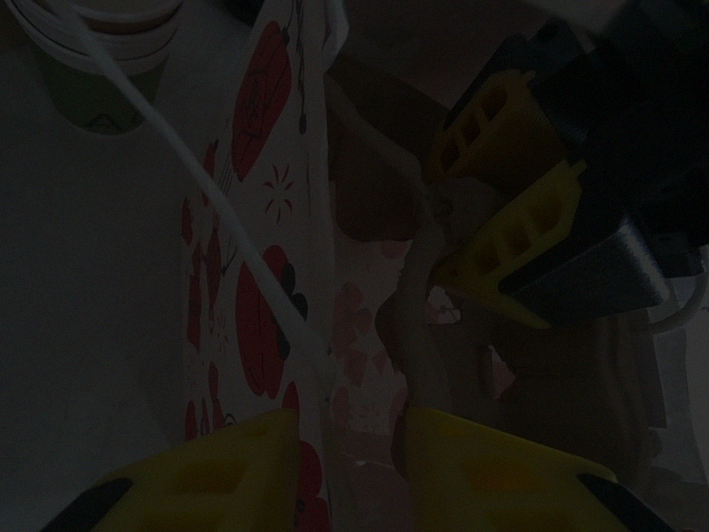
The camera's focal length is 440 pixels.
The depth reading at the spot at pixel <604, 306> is 0.13 meters.
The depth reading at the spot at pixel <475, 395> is 0.17 meters.
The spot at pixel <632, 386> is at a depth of 0.15 meters.
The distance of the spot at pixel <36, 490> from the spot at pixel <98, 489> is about 0.27 meters.
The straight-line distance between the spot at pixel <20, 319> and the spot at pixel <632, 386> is 0.33 meters.
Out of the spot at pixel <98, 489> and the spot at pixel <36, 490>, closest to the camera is the spot at pixel <98, 489>.
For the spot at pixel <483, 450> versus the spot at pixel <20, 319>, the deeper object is the spot at pixel <20, 319>.
